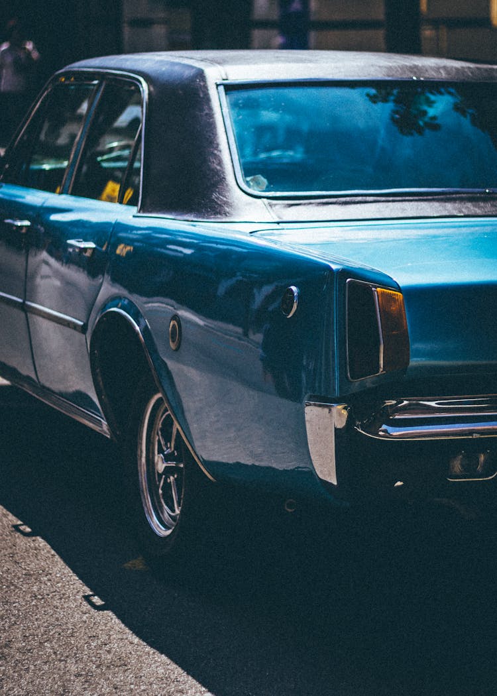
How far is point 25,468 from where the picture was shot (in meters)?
5.49

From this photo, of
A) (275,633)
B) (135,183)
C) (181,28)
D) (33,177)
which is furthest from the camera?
(181,28)

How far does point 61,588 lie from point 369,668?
116cm

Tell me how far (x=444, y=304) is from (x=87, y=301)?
1.67 m

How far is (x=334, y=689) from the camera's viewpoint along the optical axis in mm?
3266

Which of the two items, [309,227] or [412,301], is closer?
[412,301]

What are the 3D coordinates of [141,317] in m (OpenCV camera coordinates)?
(-0.34, -0.10, 3.93)

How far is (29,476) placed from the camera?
17.6 feet

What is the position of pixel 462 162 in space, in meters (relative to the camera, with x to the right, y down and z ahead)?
(0.74, -0.64, 4.27)

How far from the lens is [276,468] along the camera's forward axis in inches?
133

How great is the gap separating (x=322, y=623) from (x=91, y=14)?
63.9 ft

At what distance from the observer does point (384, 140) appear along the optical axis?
421 cm

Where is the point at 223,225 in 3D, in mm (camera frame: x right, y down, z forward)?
(-76, -375, 3773)

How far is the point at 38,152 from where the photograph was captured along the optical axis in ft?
18.5

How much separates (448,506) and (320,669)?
1.91 ft

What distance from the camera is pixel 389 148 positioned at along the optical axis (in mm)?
4203

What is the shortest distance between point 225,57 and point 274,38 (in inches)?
642

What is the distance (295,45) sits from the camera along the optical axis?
12.1 meters

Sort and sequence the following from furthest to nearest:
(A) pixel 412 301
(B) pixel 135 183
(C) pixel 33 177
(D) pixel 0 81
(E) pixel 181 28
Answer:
(E) pixel 181 28 > (D) pixel 0 81 > (C) pixel 33 177 > (B) pixel 135 183 > (A) pixel 412 301

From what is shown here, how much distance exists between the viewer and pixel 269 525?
15.1 ft

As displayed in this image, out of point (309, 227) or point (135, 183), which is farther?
point (135, 183)

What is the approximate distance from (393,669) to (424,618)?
40 cm

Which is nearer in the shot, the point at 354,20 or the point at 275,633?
the point at 275,633
